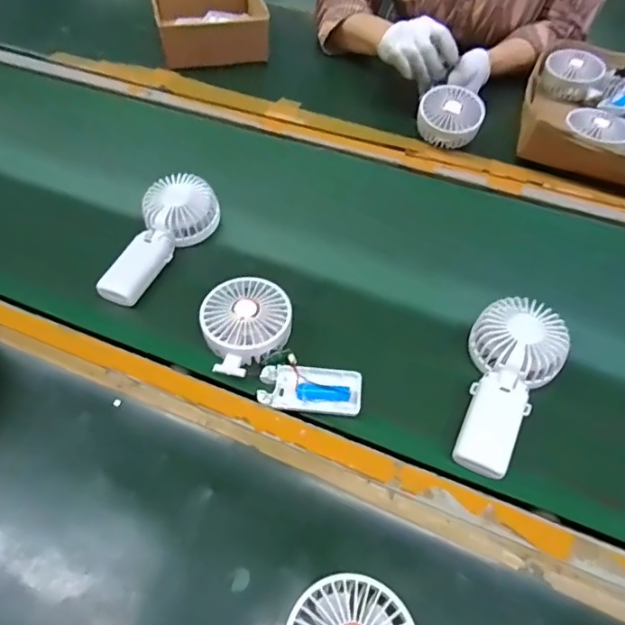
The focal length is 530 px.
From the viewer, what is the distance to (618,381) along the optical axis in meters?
0.549

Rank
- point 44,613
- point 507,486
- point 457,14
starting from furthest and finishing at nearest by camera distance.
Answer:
point 457,14 > point 507,486 > point 44,613

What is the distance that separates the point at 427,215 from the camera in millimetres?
660

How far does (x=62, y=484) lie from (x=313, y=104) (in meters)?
0.755

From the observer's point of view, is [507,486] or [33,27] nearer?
[507,486]

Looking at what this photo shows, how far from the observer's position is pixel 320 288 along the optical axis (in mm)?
662

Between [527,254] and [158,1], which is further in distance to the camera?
[158,1]

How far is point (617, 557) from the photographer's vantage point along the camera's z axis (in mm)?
410

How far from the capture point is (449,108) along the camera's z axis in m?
0.750

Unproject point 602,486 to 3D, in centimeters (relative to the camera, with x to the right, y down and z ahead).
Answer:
(29.3, 17.7, 53.9)

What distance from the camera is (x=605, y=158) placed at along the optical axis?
2.256 ft

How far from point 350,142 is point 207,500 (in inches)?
21.32

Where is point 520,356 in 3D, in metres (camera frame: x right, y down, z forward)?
(0.192, 0.041, 0.490)

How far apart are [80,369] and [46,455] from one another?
0.086 m

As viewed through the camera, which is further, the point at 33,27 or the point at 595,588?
the point at 33,27

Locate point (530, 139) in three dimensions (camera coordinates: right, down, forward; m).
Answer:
(0.297, -0.236, 0.729)

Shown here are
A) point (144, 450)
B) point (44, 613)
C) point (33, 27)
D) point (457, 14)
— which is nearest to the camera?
point (44, 613)

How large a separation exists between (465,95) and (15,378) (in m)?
0.672

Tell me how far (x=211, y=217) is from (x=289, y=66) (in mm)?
454

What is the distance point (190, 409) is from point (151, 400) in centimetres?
3.9

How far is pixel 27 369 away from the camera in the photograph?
1.676 feet

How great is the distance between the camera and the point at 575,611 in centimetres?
38.9

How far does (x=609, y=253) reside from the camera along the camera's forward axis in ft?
1.904
